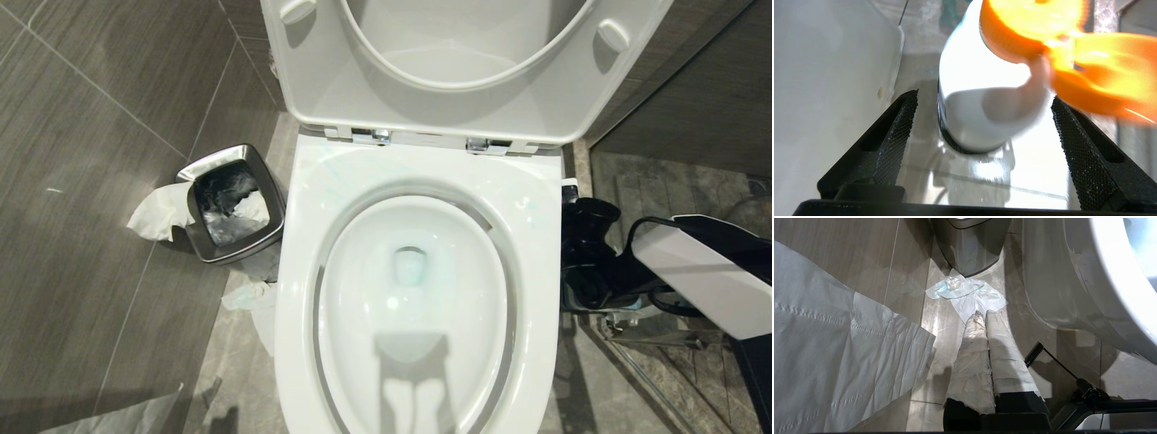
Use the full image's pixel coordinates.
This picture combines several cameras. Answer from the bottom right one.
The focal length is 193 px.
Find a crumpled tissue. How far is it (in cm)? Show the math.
Pixel: (965, 293)
Edges: (955, 311), (979, 280)
Size in pixels = sqrt((979 - 955)**2 + (311 - 280)**2) = 39 px
Physical size ~ 13.5 cm
Distance = focal length * physical size / size in pixels = 193 * 13.5 / 39 = 66.8 cm
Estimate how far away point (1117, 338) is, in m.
0.27
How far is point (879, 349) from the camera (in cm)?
17.7
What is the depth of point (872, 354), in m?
0.17
